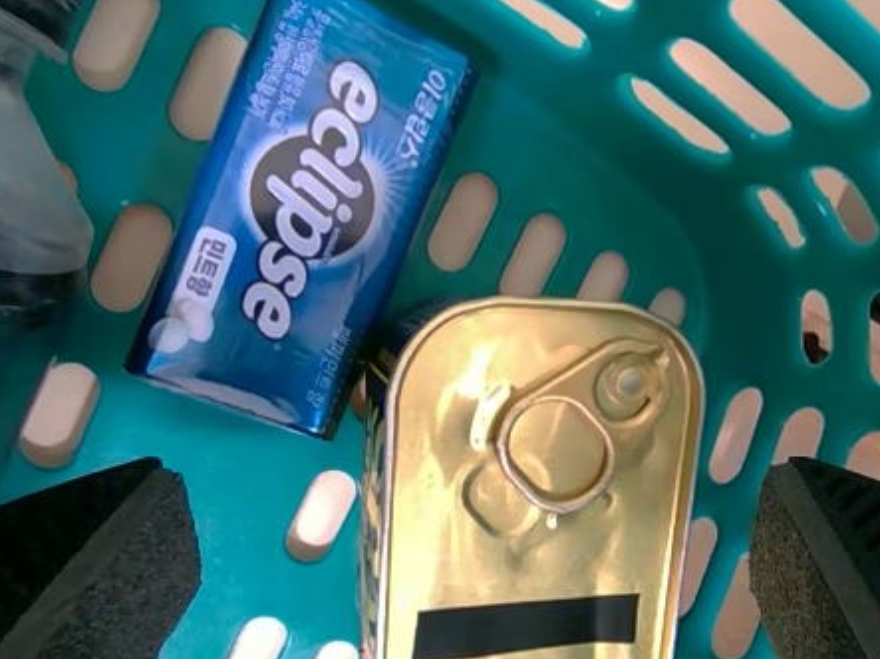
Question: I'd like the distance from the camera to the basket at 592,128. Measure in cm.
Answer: 16.2 cm.

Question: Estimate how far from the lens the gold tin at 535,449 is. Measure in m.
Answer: 0.132 m.

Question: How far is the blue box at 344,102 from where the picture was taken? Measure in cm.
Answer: 13.2 cm.

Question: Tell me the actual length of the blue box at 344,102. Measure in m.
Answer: 0.073 m.

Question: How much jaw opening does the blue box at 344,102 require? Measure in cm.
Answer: 3.6 cm.

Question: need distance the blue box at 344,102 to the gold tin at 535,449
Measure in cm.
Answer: 6.8 cm.

